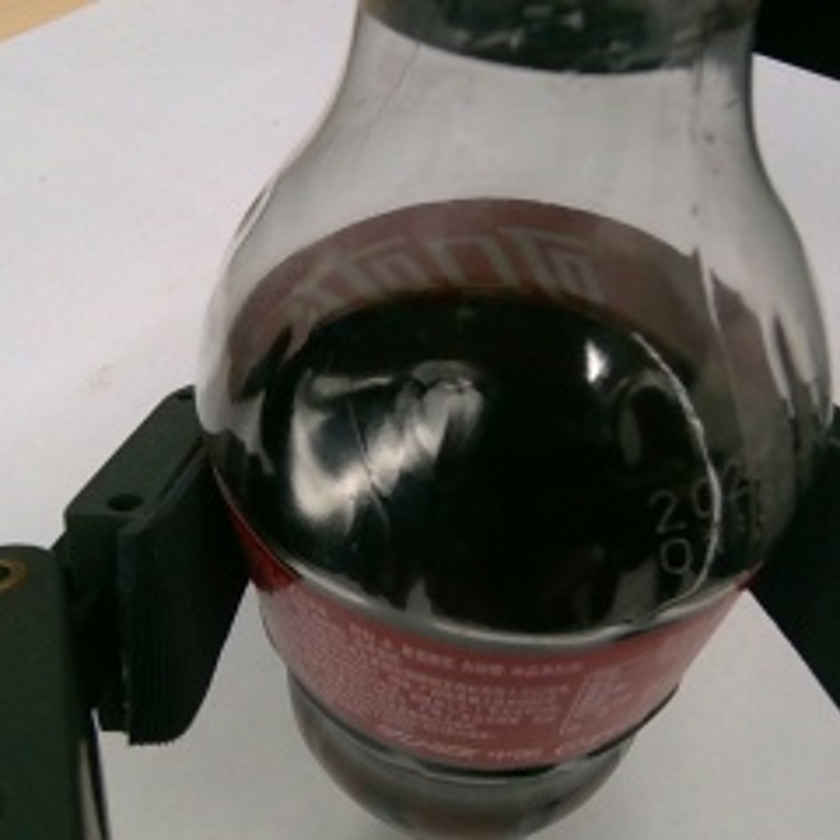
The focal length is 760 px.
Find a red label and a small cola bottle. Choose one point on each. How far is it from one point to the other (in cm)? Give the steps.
Red label: pixel (477, 708), depth ~ 7.8 cm
Small cola bottle: pixel (512, 390), depth ~ 6.8 cm
Gap across the image ~ 3.3 cm
Depth gap = 7.8 - 6.8 = 1.0 cm
Total distance = sqrt(gap across the image**2 + depth gap**2) = sqrt(3.3**2 + 1.0**2) = 3.4 cm
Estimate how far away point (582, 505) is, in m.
0.069
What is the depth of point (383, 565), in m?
0.070
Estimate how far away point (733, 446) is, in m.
0.072
